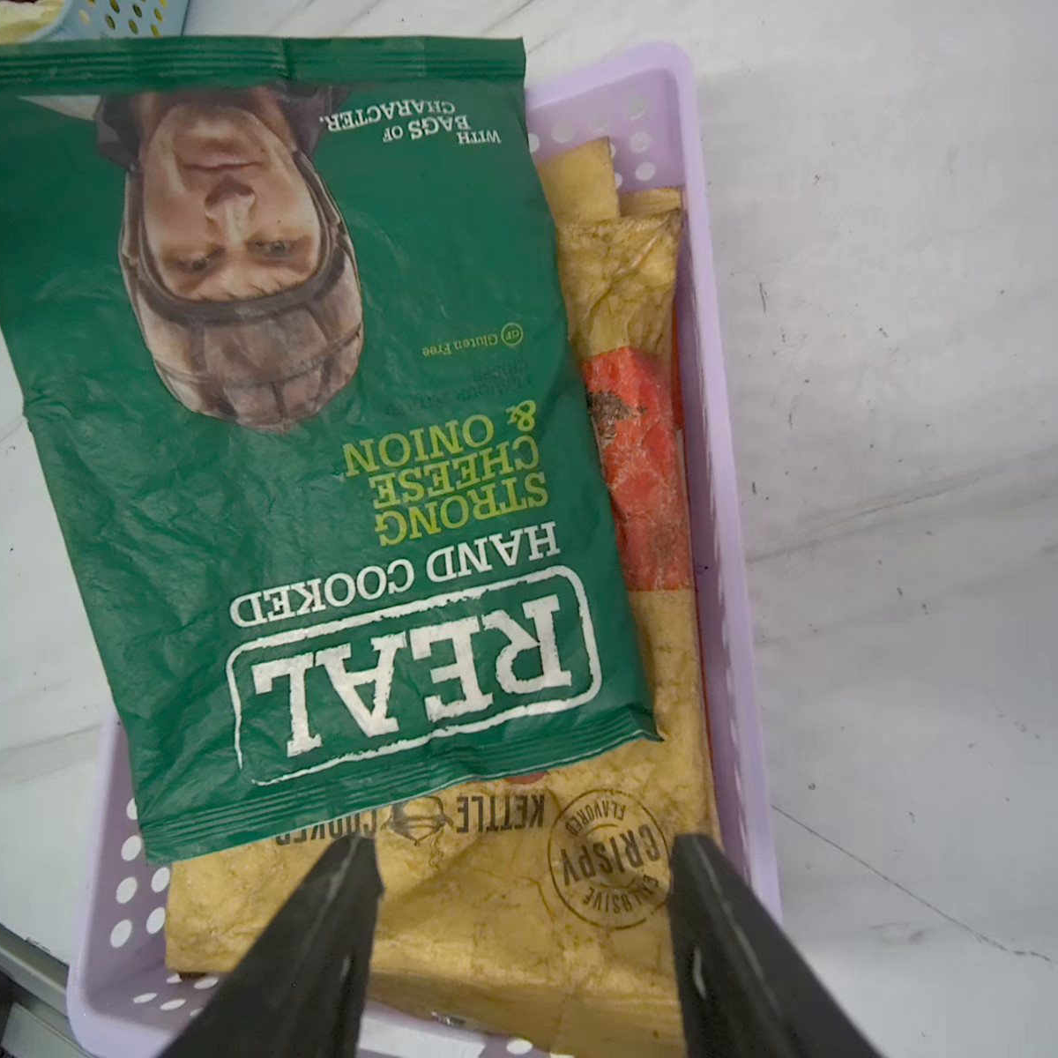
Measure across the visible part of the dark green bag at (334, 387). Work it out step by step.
Physical size ≈ 17.9 cm
Endpoints: (40, 460), (565, 331)
Apparent size = sqrt((565 - 40)^2 + (460 - 331)^2) = 541 px
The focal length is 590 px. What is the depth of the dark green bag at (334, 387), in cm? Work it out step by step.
Depth = focal length * physical size / apparent size = 590 * 17.9 / 541 = 19.5 cm
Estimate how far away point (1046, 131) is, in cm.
25.1
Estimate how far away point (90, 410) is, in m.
0.19
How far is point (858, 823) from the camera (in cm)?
21.9
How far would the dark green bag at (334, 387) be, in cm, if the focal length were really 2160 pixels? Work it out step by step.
Depth = focal length * physical size / apparent size = 2160 * 17.9 / 541 = 71.5 cm
